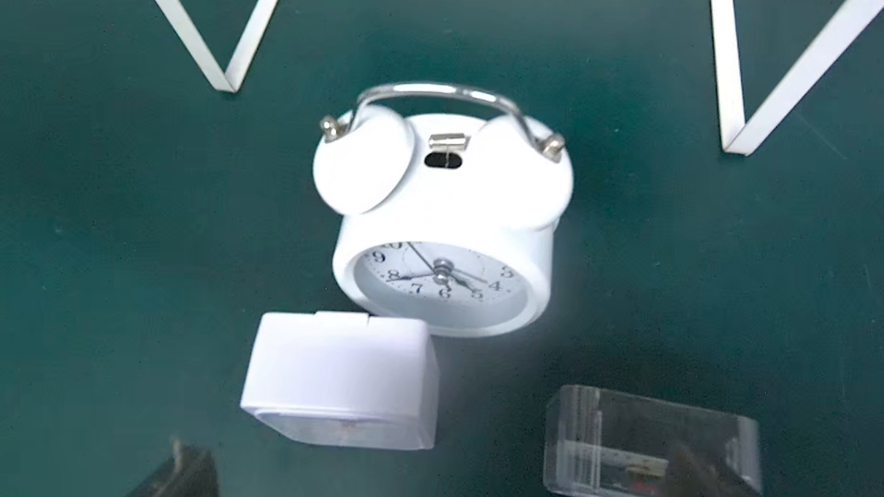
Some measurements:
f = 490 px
How far forward must the end effector still travel before its fingertips come level with the round white twin-bell alarm clock seen at (449, 191)? Measure in metres. -> around 0.084 m
How far past the fingertips, in the pointing direction, is the thin metal handle seen at (332, 125)? Measure in metres. -> around 0.103 m
teleop check: sideways distance from claw to the thin metal handle seen at (332, 125)? Measure in metres. -> 0.038 m to the left
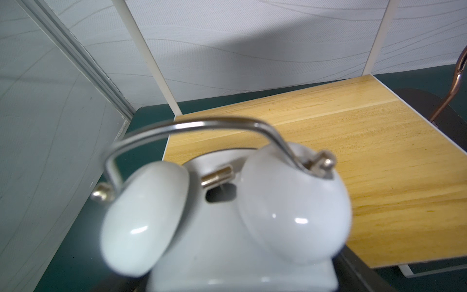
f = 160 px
teleop check: sideways distance from claw to the thin metal handle seen at (188, 126)? Measure in metres. -> 0.022 m to the left
